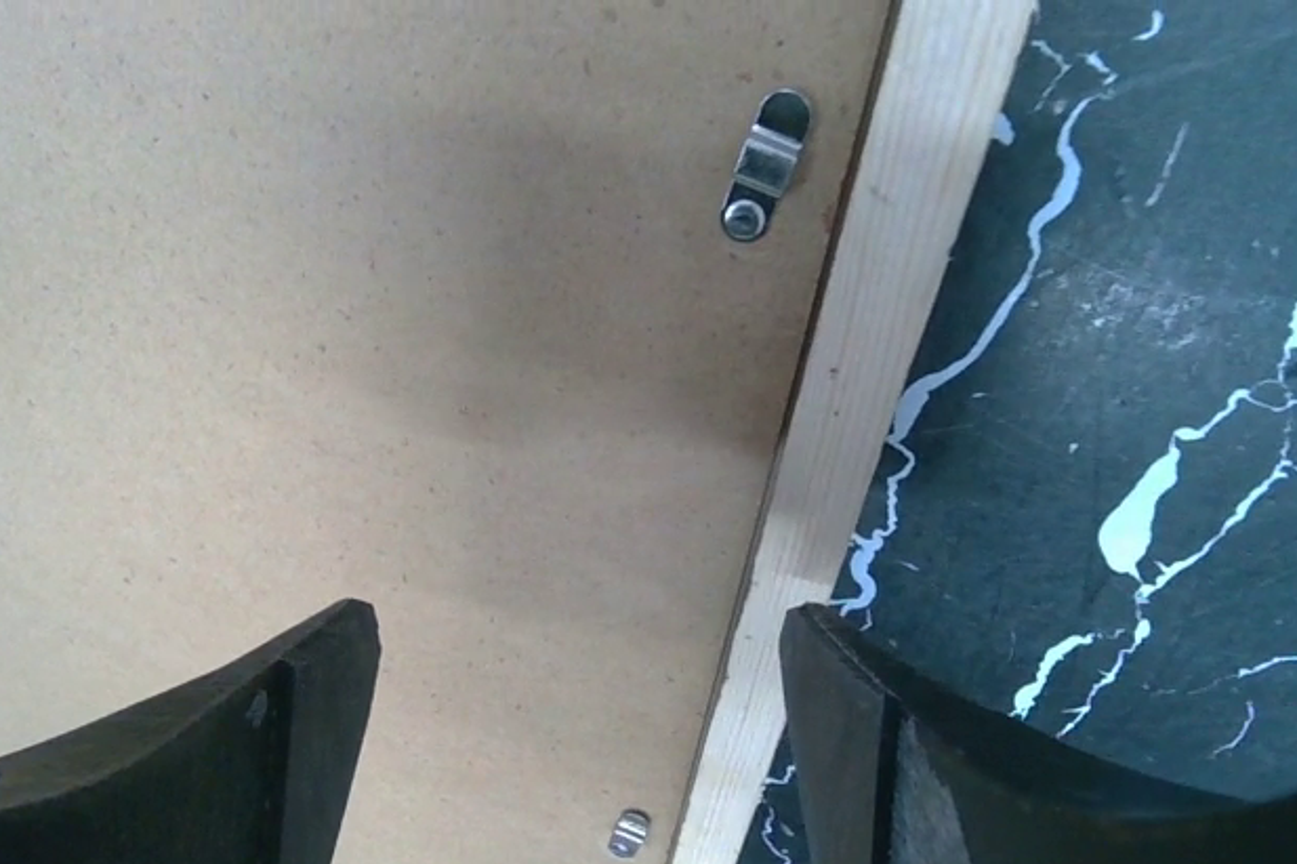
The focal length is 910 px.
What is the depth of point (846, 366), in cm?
14.8
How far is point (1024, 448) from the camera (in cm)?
15.7
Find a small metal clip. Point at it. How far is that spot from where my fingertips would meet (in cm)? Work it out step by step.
Where the fingertips would meet: pixel (573, 622), depth ~ 14.9 cm
Small metal clip: pixel (785, 116), depth ~ 13.5 cm
Ahead = object depth - fingertip depth = 13.5 - 14.9 = -1.4 cm
Right of the fingertips ~ 3.2 cm
Down from the fingertips ~ -7.7 cm
Straight-line distance = sqrt(ahead**2 + right**2 + down**2) = sqrt((-1.4)**2 + 3.2**2 + (-7.7)**2) = 8.5 cm
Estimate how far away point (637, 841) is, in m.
0.26
